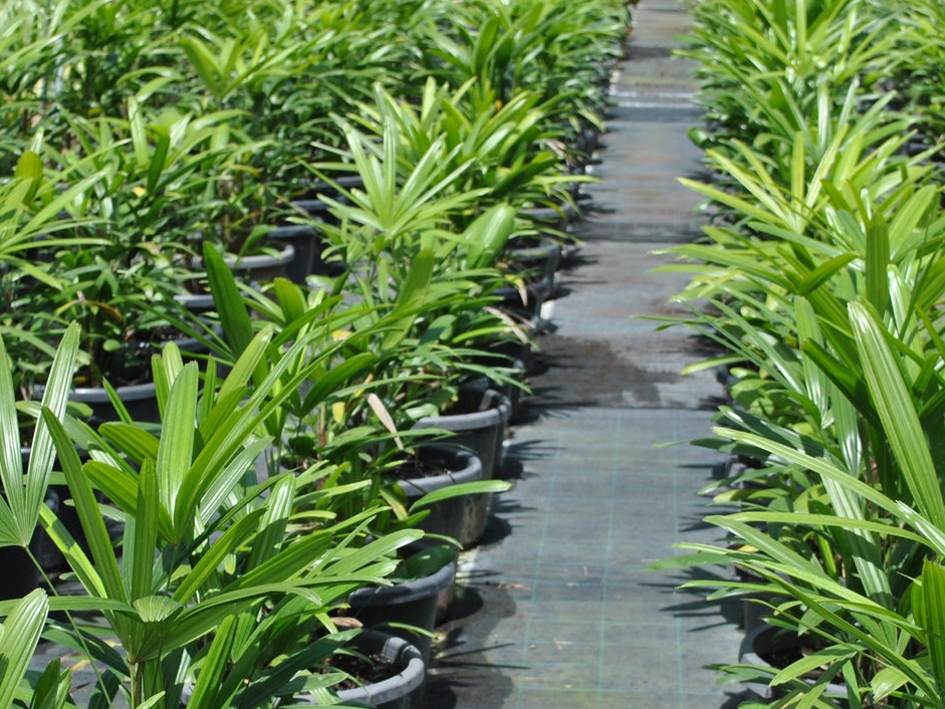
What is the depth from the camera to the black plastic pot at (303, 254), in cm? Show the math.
Edge pixels: (298, 223), (298, 284)
Physical span parallel to the image plane: about 22.2 cm
Apparent span = 284 - 223 = 61 px
Focal length: about 1910 px
Depth = focal length * physical span / apparent span = 1910 * 22.2 / 61 = 695.1 cm
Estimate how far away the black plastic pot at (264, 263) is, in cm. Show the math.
Edge pixels: (233, 274), (295, 258)
Physical span parallel to the image plane: about 20.6 cm
Apparent span = sqrt((295 - 233)^2 + (274 - 258)^2) = 64 px
Depth = focal length * physical span / apparent span = 1910 * 20.6 / 64 = 614.8 cm
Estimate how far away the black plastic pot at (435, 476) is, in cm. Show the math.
Edge pixels: (462, 445), (462, 548)
Physical span parallel to the image plane: about 24.1 cm
Apparent span = 548 - 445 = 103 px
Depth = focal length * physical span / apparent span = 1910 * 24.1 / 103 = 446.9 cm
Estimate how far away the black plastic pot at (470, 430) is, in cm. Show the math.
Edge pixels: (418, 421), (495, 476)
Physical span parallel to the image plane: about 24.4 cm
Apparent span = sqrt((495 - 418)^2 + (476 - 421)^2) = 95 px
Depth = focal length * physical span / apparent span = 1910 * 24.4 / 95 = 490.6 cm
